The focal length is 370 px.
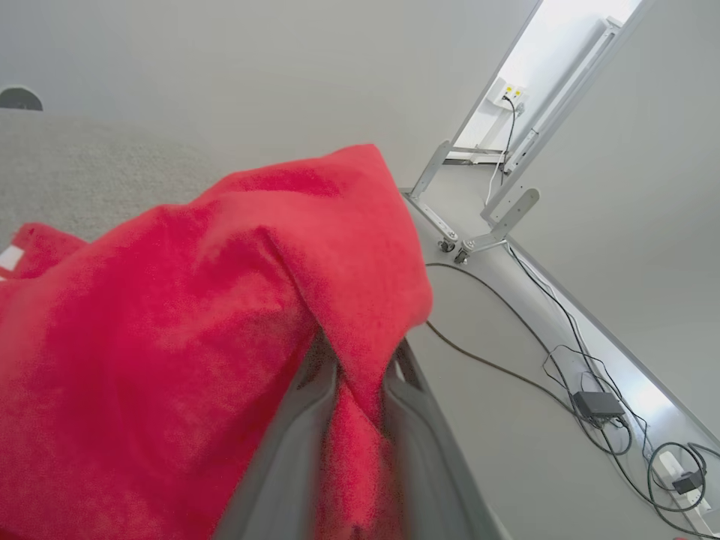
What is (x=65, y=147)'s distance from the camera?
0.844ft

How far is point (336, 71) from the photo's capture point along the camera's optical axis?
22.56 inches

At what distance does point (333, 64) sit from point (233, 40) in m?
0.164

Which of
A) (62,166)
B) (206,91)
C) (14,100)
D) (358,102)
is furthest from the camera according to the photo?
(358,102)

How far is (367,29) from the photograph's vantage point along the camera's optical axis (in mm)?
549

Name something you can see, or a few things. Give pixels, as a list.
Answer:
- garment (175, 338)

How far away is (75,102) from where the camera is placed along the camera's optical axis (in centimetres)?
39.5

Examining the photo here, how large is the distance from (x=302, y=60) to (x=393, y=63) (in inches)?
7.16

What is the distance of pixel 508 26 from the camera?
2.367 ft

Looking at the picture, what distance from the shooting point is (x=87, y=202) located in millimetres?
227

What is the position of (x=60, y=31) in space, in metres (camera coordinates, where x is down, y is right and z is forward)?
(-0.233, -0.293, 0.341)

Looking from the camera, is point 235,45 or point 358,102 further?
point 358,102

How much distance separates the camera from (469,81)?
790 mm

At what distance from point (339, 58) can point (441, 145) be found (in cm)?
40.8

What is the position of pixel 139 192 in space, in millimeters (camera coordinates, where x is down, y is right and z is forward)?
(-55, -156, 257)

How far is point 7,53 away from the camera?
32.5 centimetres

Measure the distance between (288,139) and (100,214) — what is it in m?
0.441

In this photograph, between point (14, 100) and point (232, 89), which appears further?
point (232, 89)
